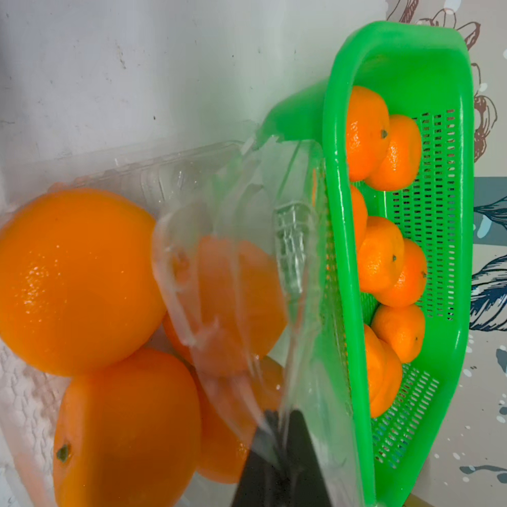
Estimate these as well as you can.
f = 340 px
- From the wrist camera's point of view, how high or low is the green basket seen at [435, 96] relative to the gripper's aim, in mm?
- Up by 45 mm.
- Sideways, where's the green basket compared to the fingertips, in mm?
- Right by 158 mm.
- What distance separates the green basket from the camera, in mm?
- 360 mm.
